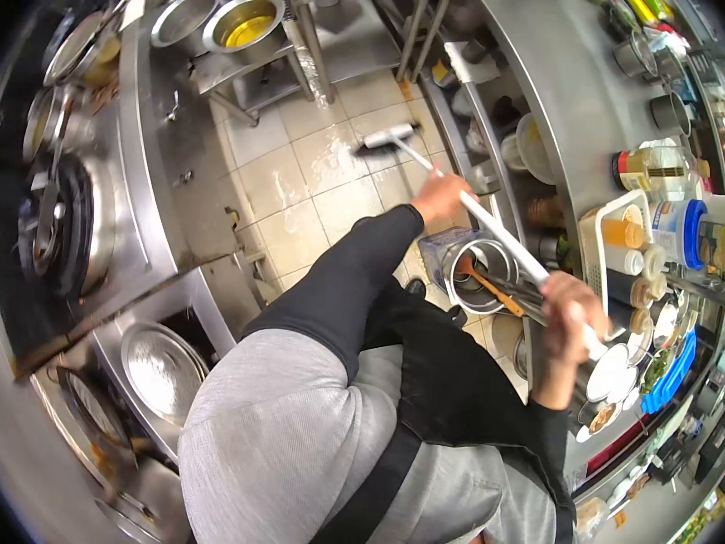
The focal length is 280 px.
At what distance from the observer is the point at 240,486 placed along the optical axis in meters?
0.095

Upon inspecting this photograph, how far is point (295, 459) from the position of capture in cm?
11.3

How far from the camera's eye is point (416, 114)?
4.001 ft

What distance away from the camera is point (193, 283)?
605mm

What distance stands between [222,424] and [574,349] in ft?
0.997

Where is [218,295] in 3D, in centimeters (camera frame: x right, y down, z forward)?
(-36.6, 5.9, 64.3)

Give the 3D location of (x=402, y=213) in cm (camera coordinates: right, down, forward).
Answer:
(6.5, -9.4, 44.2)

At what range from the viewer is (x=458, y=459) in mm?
173

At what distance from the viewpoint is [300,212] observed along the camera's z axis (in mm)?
1340

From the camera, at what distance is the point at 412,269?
1380mm

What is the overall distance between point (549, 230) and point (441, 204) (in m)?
0.720

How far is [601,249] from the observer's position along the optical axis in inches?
15.65

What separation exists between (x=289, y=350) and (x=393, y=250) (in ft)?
0.855

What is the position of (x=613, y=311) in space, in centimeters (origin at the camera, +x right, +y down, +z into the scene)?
(54.9, 8.5, 42.5)

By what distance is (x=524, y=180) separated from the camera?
73.2 centimetres
